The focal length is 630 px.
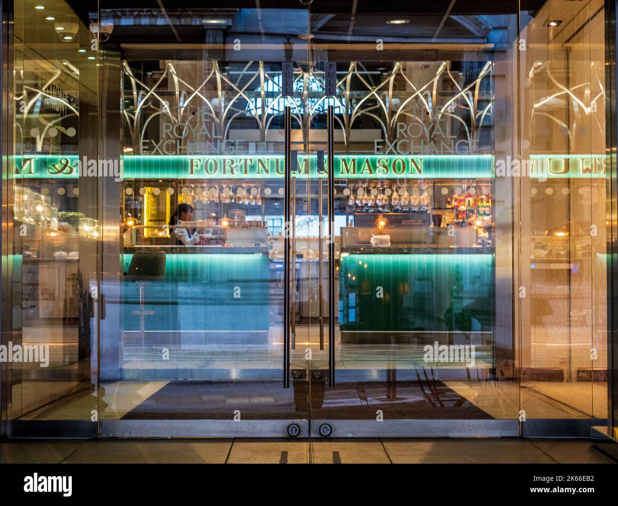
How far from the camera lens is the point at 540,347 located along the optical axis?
5.00 metres

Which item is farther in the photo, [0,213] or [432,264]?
[432,264]

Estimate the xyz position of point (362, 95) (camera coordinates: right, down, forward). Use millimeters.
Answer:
(427, -1244, 5004)

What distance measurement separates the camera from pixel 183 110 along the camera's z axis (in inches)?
199

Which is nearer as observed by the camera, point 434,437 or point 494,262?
point 434,437

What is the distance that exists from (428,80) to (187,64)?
1.95 metres

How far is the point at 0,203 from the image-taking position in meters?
4.00

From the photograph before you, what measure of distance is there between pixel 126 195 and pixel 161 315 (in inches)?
39.5

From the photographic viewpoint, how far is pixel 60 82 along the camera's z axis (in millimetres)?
4699

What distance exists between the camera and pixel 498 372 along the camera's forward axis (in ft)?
16.5

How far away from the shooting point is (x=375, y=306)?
16.9 ft

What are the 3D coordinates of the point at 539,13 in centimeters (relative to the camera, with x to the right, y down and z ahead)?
(174, -180, 475)

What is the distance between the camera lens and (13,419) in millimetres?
4164

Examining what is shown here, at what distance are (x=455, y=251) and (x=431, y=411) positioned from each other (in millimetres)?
1384

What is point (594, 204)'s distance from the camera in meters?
4.40

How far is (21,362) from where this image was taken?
4273 millimetres

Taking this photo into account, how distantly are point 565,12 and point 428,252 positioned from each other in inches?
80.5

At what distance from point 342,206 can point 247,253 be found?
0.83 m

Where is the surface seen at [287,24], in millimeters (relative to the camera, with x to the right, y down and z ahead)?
(-162, -1744, 4824)

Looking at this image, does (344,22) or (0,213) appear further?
(344,22)

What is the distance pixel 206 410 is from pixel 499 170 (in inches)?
119
